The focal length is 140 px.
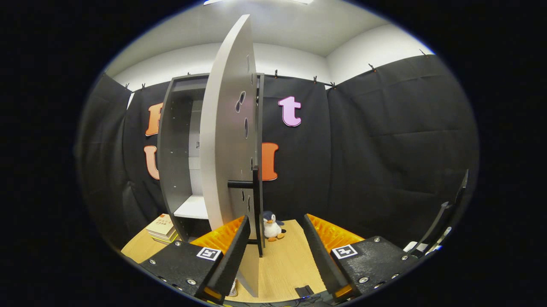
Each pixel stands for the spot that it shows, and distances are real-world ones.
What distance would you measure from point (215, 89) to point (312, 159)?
1.08 metres

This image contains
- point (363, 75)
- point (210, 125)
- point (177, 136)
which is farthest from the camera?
point (363, 75)

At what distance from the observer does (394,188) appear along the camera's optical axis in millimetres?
617

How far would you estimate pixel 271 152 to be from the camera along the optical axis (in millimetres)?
1058

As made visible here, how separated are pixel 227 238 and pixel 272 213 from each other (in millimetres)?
700

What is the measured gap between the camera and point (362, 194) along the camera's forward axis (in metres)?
0.86

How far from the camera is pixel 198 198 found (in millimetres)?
608

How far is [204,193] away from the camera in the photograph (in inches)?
4.66

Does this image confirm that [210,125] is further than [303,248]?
No

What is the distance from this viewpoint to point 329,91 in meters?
1.15

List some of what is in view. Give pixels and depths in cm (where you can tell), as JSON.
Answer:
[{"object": "cabinet door", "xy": [226, 140]}, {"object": "little penguin toy", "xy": [272, 226], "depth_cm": 70.3}, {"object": "shoe cabinet", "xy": [179, 149], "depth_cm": 53.4}, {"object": "dark bar handle", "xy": [250, 184]}, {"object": "pale shelf", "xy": [192, 207], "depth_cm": 48.4}, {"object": "wooden floor", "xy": [286, 260], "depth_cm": 50.3}]

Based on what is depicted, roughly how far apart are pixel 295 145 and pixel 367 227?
951mm

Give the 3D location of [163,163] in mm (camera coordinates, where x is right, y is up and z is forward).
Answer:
(-410, -17, 388)

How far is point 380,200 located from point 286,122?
0.97m

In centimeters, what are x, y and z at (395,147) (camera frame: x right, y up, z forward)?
(72.0, 8.2, 62.2)

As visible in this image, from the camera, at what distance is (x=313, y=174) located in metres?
1.14

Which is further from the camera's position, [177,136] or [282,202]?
[282,202]

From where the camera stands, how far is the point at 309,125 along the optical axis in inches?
44.14
